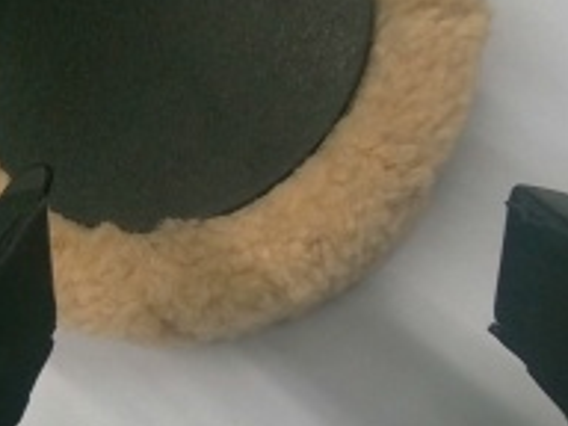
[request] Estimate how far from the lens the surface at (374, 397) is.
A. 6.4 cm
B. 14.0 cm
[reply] B. 14.0 cm
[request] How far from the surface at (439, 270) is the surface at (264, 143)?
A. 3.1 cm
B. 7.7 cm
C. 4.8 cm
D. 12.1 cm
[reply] C. 4.8 cm
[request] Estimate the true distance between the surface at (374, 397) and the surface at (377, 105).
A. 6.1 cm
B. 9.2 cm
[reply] A. 6.1 cm
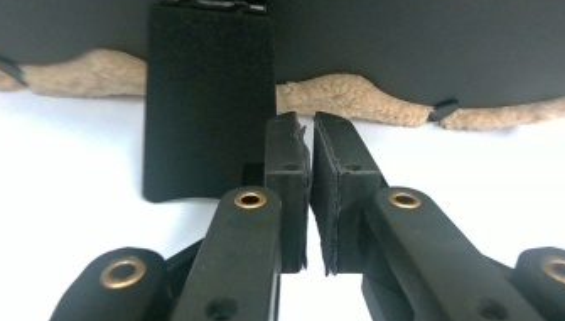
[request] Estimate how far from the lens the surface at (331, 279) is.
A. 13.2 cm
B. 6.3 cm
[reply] A. 13.2 cm
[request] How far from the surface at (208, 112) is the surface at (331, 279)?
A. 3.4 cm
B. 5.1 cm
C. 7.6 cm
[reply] C. 7.6 cm
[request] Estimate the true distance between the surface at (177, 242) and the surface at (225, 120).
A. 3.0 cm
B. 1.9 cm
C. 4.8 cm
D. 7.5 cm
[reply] C. 4.8 cm
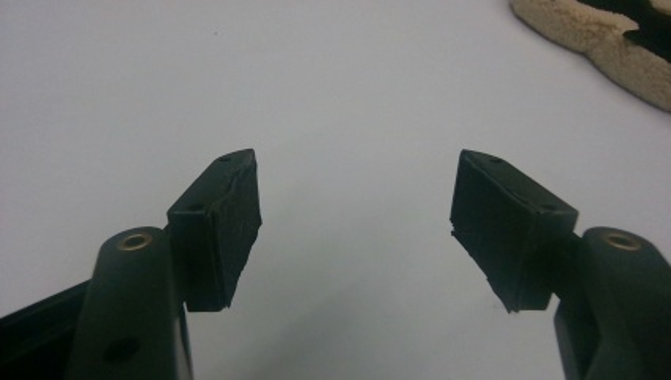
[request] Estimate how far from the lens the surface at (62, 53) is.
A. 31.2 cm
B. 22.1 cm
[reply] B. 22.1 cm
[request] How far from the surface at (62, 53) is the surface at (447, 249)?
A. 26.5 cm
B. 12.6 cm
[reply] A. 26.5 cm
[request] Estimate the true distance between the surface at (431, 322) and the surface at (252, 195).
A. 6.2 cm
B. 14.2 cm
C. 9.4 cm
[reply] C. 9.4 cm
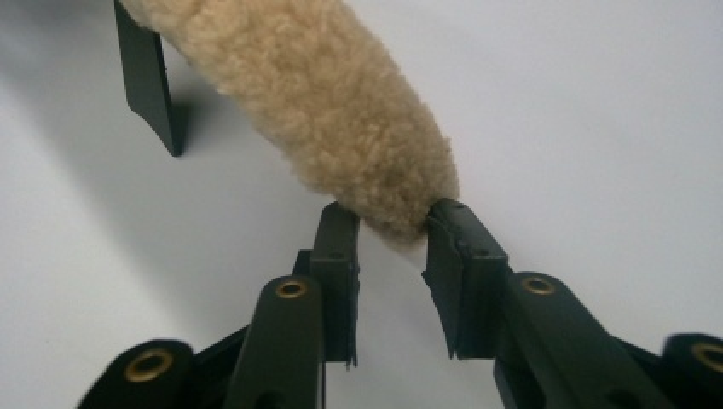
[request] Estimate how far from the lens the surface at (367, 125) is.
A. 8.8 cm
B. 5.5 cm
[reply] A. 8.8 cm
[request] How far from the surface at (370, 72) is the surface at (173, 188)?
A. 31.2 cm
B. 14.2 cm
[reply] B. 14.2 cm
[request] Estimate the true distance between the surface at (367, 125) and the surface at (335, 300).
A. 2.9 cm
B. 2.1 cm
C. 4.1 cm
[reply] C. 4.1 cm
